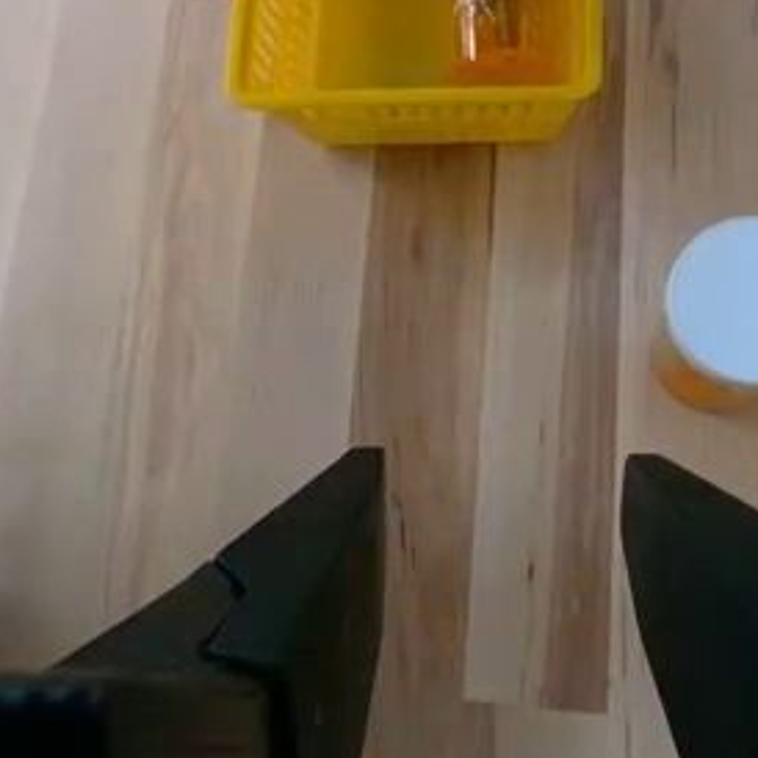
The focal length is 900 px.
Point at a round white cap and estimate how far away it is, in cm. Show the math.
Pixel: (756, 286)
Endpoints: (755, 217), (755, 385)
Size in the image = 385 − 217 = 168 px
True size ≈ 4.6 cm
Depth = focal length × true size / size in the image = 900 × 4.6 / 168 = 24.6 cm
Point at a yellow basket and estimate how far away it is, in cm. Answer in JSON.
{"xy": [457, 112], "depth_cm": 28.0}
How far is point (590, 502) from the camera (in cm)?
28.7
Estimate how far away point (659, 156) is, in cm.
31.2
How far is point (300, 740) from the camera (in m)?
0.065
